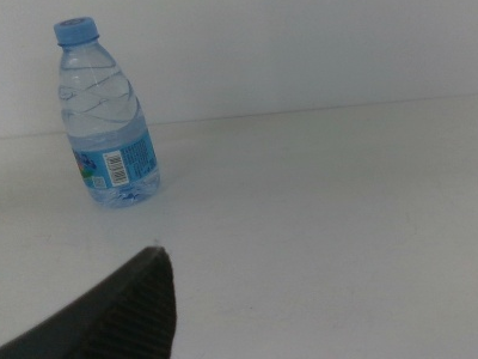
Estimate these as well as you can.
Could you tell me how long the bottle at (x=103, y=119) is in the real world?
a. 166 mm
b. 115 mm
a.
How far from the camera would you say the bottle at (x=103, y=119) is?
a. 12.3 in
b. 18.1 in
b.
